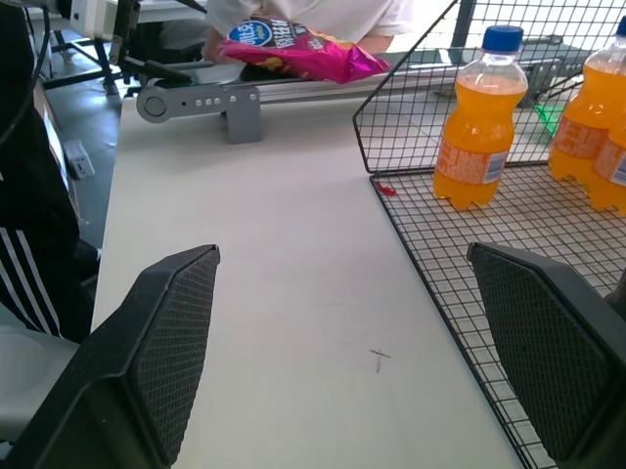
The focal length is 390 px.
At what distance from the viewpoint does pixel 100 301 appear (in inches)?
11.29

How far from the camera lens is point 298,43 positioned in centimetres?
45.8

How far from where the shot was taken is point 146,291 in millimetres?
70

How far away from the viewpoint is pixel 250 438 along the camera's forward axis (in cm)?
21.0

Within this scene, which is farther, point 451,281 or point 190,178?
point 190,178

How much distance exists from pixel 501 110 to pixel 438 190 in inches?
3.63

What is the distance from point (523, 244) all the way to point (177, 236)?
30.7 cm

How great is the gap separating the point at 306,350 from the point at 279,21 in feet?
1.348

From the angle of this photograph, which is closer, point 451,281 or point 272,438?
point 272,438

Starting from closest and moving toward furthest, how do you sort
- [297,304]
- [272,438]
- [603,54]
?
[272,438] → [297,304] → [603,54]

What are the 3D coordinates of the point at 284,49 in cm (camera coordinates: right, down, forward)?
(-3.1, -21.8, 45.5)

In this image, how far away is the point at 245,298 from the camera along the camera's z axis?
28.7 cm

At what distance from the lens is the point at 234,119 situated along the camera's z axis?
0.467 metres

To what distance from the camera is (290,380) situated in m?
0.237

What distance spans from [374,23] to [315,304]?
31.12 inches

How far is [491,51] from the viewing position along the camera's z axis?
0.995 ft

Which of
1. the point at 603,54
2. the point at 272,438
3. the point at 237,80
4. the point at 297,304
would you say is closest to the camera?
the point at 272,438

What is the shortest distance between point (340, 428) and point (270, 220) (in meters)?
0.199

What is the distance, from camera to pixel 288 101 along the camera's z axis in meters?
0.489

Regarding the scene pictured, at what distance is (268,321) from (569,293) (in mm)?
224

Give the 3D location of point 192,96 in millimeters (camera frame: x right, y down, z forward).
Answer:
(-135, -157, 440)

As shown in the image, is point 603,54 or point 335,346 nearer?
point 335,346

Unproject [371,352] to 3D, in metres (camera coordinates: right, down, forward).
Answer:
(0.040, 0.079, 0.253)
